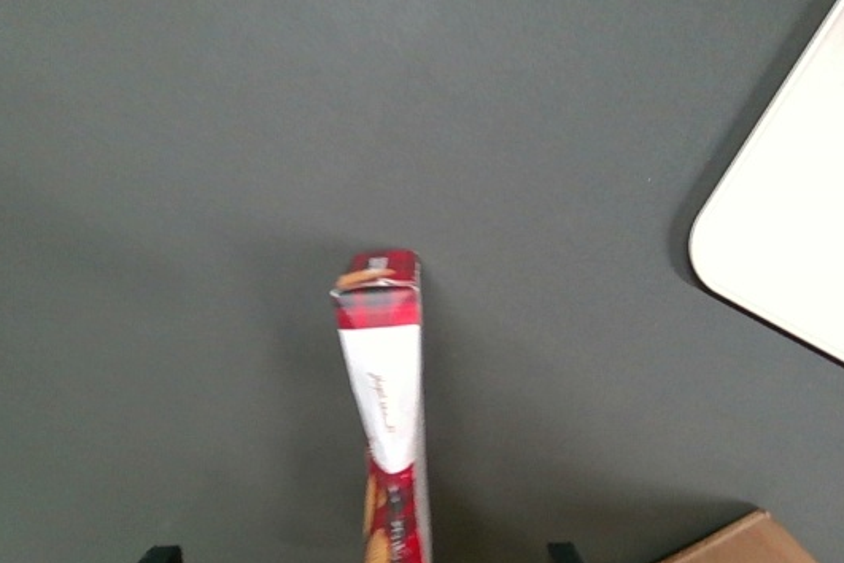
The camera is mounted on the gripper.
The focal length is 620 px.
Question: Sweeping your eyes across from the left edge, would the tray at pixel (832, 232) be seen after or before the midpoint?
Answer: After.

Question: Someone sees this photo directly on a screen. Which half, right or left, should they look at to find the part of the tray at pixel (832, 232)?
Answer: Right.

